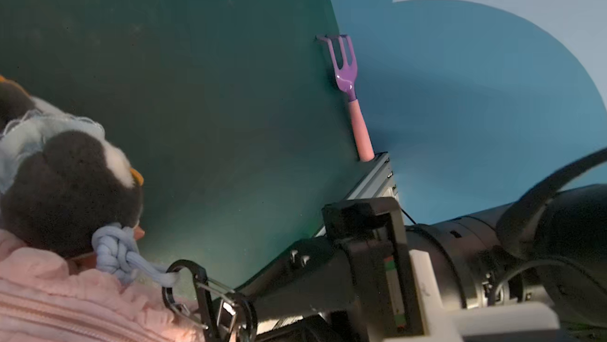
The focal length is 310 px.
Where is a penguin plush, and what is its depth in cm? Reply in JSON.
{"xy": [32, 173], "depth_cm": 15.6}
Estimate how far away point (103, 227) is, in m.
0.171
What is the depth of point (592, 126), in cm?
47.5
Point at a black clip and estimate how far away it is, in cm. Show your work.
Pixel: (234, 304)
Opposite edges: (193, 322), (227, 286)
Span in pixels = sqrt((227 - 193)^2 + (322 - 286)^2) = 50 px
Actual span ≈ 2.3 cm
Depth = focal length * actual span / span in pixels = 310 * 2.3 / 50 = 14.3 cm
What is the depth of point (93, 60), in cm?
24.8
